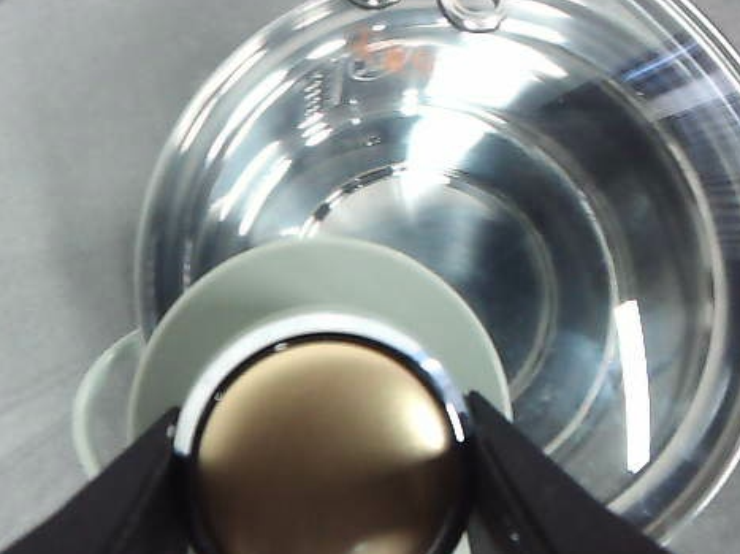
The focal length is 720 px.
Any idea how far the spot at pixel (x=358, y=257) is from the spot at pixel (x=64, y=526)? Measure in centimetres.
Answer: 6 cm
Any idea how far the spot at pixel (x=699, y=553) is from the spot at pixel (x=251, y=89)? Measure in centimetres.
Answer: 35 cm
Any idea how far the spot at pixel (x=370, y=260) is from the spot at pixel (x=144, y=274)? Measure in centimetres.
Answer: 17 cm
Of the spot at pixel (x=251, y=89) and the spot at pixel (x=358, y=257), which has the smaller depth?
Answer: The spot at pixel (x=358, y=257)
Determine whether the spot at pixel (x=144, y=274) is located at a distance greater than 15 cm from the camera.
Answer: Yes
